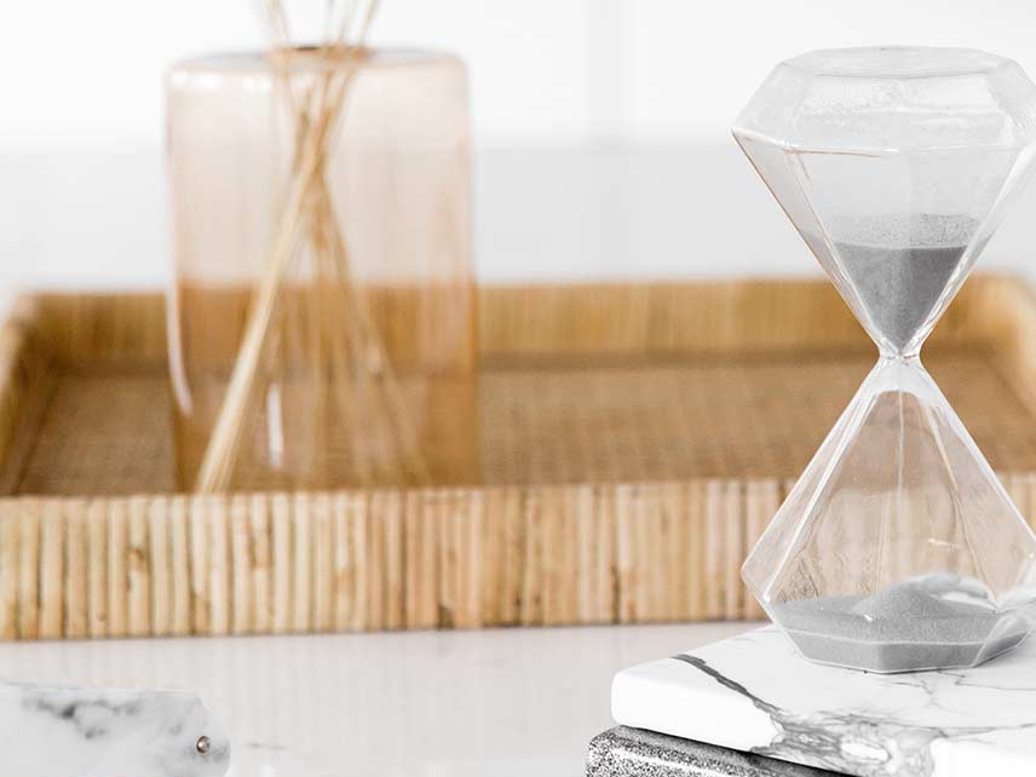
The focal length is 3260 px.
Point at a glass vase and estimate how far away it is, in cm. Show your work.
Position in the image: (320, 269)
Endpoints: (316, 46), (324, 487)
Size in the image = sqrt((324 - 316)^2 + (487 - 46)^2) = 441 px
Physical size ≈ 14.1 cm
Distance = focal length * physical size / size in the image = 3260 * 14.1 / 441 = 104.2 cm
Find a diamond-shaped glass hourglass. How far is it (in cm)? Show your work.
Position in the image: (898, 441)
Endpoints: (893, 49), (898, 671)
Size in the image = sqrt((898 - 893)^2 + (671 - 49)^2) = 622 px
Physical size ≈ 15.6 cm
Distance = focal length * physical size / size in the image = 3260 * 15.6 / 622 = 81.8 cm
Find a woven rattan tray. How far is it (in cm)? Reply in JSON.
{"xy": [556, 484], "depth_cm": 106.7}
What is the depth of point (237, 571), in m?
1.01
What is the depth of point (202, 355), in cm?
105.5
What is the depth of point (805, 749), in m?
0.79
